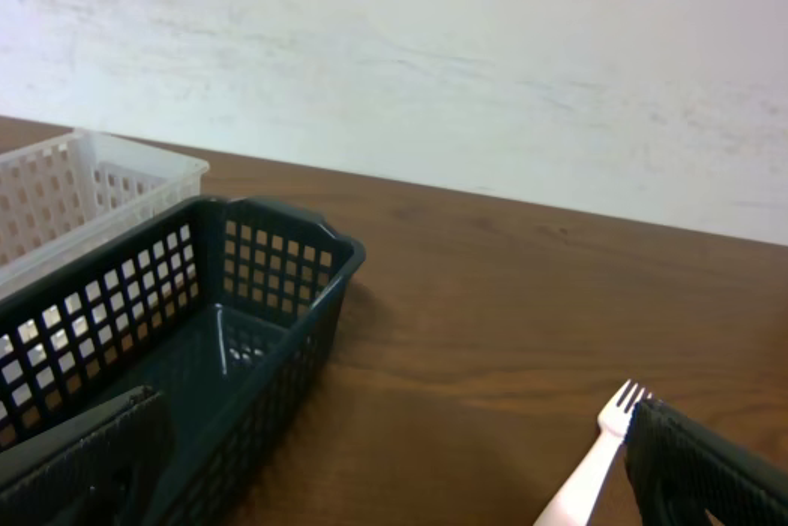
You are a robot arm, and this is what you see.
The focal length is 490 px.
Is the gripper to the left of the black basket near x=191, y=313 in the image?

nope

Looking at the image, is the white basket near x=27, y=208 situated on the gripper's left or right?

left

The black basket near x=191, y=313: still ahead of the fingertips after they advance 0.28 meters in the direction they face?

nope

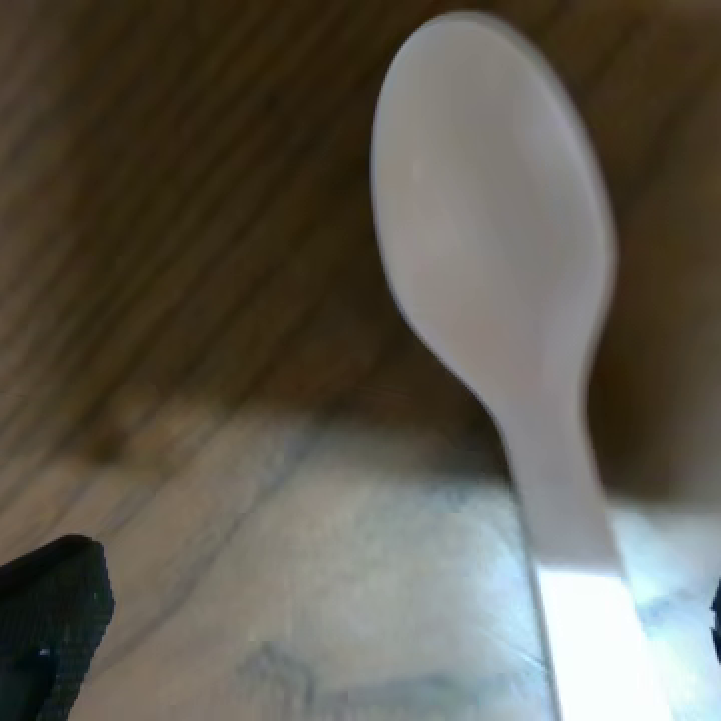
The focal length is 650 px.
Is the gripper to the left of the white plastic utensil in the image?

yep

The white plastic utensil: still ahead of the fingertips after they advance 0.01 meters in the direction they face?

yep

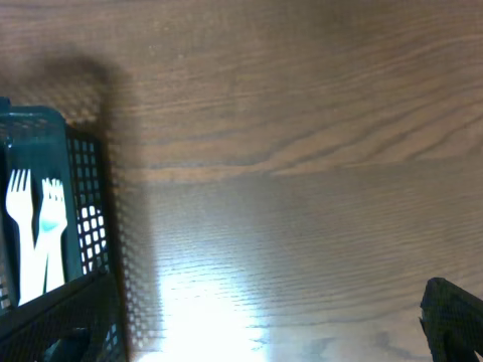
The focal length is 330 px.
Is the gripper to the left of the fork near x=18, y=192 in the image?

nope

